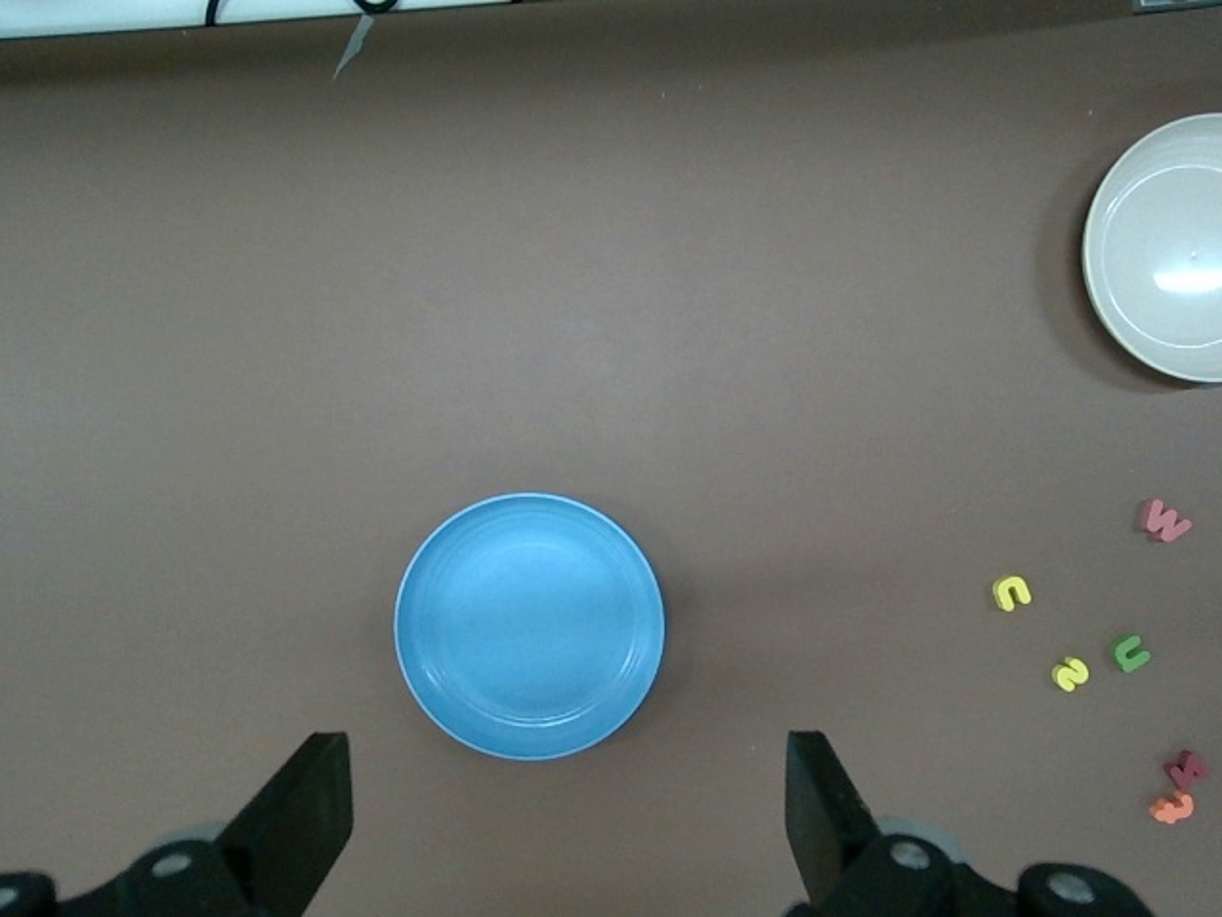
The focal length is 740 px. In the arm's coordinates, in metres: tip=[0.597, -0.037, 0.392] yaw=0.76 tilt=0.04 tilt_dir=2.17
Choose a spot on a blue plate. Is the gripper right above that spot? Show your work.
Blue plate: at (529, 625)
Spot straight below the gripper: (601, 525)
Offset right in the image ≈ -0.056 m
Offset up in the image ≈ -0.078 m
Image right, in the arm's axes = (cos(yaw), sin(yaw)) = (cos(0.76), sin(0.76)) = (0.725, 0.689)
Image up, in the arm's axes = (-sin(yaw), cos(yaw)) = (-0.689, 0.725)
Move = offset right × image right + offset up × image up = -0.056 × (0.725, 0.689) + (-0.078) × (-0.689, 0.725) = (0.013, -0.095) m
Goal = tip + move = (0.597, -0.037) + (0.013, -0.095) = (0.610, -0.132) m
Distance to move = √(0.013² + (-0.095)²) = 0.096 m
Lined up (within 0.02 m)? 0.096 ≥ 0.02, so no
